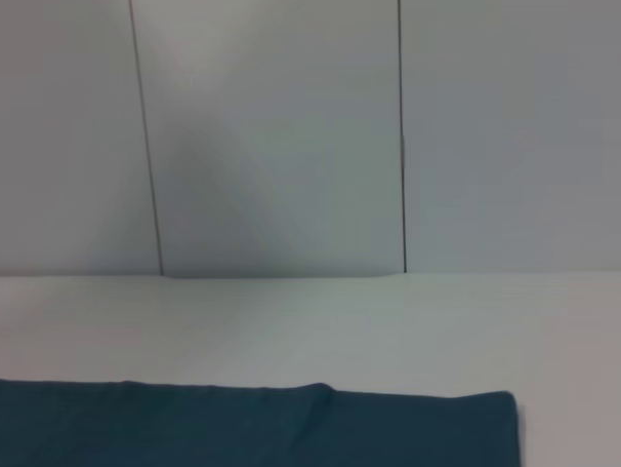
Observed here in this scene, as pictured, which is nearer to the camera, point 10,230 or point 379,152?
point 379,152

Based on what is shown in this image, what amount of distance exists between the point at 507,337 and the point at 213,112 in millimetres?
516

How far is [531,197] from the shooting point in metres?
0.84

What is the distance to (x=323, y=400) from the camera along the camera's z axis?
0.53 meters

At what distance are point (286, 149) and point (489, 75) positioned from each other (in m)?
0.29

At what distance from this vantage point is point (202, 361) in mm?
644

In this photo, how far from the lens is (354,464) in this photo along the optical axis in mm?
440

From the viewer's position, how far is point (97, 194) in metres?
0.99

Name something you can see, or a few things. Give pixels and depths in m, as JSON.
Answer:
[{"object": "shirt", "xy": [244, 434], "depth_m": 0.489}]

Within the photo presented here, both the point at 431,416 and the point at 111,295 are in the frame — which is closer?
the point at 431,416

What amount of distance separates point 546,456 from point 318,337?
0.30m

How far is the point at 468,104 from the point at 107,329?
1.789 feet

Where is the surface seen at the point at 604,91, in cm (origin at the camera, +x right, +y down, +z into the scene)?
(37.0, -17.8, 79.1)

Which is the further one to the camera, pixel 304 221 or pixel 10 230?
pixel 10 230

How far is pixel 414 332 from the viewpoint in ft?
2.25

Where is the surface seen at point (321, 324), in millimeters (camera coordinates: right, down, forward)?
(13, 107, 729)

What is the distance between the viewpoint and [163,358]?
661 millimetres

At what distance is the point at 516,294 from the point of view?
0.80 m
